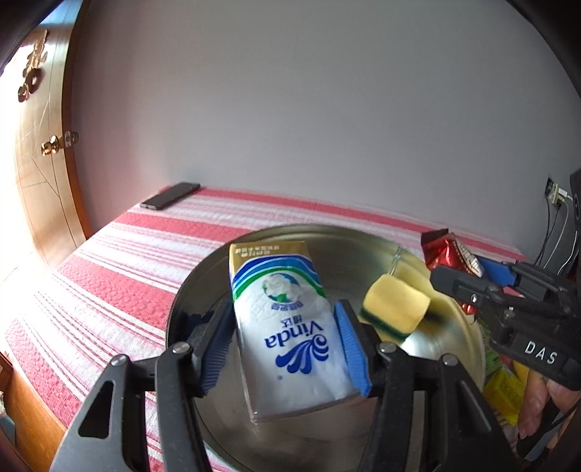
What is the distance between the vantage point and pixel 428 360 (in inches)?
2.61

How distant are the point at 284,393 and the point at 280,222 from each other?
1.034 ft

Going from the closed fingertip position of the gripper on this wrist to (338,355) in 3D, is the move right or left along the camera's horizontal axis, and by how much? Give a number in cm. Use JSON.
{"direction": "right", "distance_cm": 2.4}

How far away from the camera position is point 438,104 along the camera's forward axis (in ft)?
1.003

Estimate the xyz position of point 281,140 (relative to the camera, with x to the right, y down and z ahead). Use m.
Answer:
(-0.006, -0.226, 0.429)

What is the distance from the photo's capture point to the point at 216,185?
0.510 meters

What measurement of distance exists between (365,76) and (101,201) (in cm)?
90.2

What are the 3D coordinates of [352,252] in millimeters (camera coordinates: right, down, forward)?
(76, 5, 241)

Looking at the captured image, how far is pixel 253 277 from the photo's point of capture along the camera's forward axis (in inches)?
4.41

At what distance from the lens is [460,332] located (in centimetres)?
14.3

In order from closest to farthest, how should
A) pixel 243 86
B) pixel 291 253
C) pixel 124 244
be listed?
1. pixel 291 253
2. pixel 124 244
3. pixel 243 86

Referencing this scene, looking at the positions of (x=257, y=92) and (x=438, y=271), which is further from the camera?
(x=257, y=92)

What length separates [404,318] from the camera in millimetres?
176

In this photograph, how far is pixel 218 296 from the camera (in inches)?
7.35

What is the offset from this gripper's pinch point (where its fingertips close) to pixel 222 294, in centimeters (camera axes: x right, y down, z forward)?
(-5.5, 0.7, 6.1)

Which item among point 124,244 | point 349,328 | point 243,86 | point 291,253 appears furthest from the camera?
point 243,86

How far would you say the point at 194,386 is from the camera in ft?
0.198

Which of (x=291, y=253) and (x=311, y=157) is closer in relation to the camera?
(x=291, y=253)

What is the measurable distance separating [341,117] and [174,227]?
375 mm

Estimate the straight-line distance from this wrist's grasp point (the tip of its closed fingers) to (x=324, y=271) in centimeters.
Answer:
11.9

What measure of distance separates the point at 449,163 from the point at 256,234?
45.5 centimetres

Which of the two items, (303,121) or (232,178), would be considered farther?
(232,178)

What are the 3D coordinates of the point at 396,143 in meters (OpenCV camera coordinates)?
(0.232, -0.216, 0.380)

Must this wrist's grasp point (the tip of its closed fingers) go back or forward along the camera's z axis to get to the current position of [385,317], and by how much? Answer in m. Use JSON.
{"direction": "forward", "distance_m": 0.059}

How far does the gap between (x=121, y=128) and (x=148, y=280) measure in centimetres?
55.1

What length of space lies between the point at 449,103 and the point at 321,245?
435mm

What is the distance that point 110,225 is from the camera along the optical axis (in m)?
0.322
